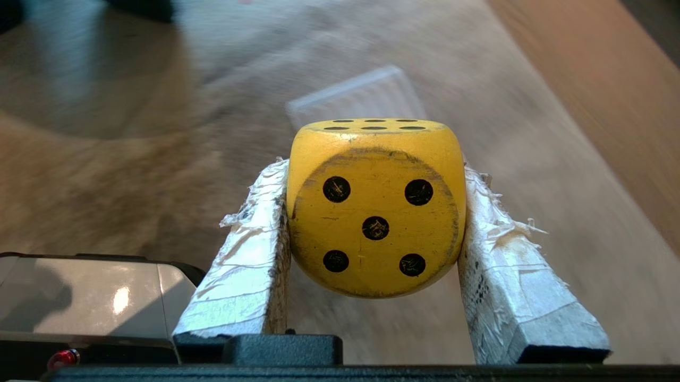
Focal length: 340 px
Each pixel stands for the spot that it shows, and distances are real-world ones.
1. How far does the spot at pixel (67, 26) sit from the spot at pixel (120, 262)? Answer in a sentence.
Going straight from the spot at pixel (120, 262) to the spot at pixel (67, 26) covers 29.2 in.
2. How far does the spot at pixel (263, 155) sit from the spot at pixel (153, 216)? Answer in a sentence.
Going straight from the spot at pixel (153, 216) to the spot at pixel (263, 155) covers 10.3 in.
3. How far does the spot at pixel (357, 22) sit from the spot at pixel (516, 203)? Answer in a sentence.
Going straight from the spot at pixel (516, 203) to the spot at pixel (357, 22) covers 22.1 in.
